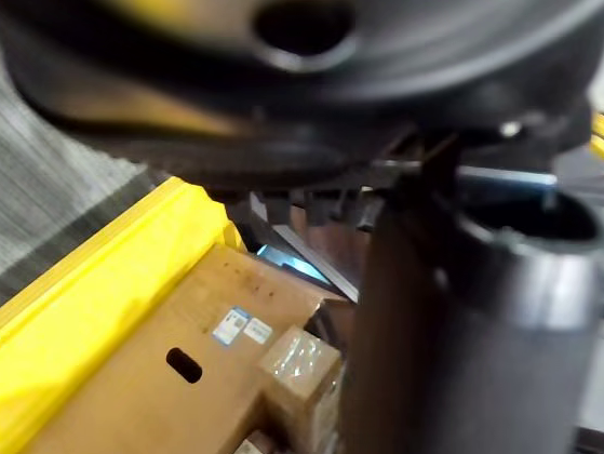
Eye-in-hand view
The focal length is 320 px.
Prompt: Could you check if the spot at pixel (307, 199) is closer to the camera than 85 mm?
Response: nope

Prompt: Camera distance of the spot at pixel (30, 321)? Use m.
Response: Around 0.436 m.

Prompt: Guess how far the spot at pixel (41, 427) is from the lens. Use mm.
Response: I'd say 486 mm.

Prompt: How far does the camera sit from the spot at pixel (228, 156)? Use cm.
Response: Its depth is about 5.8 cm.

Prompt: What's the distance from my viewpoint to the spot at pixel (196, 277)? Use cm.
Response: It's roughly 59.2 cm from the lens.

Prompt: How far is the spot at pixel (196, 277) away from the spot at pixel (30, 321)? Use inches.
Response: I'd say 9.4 in.

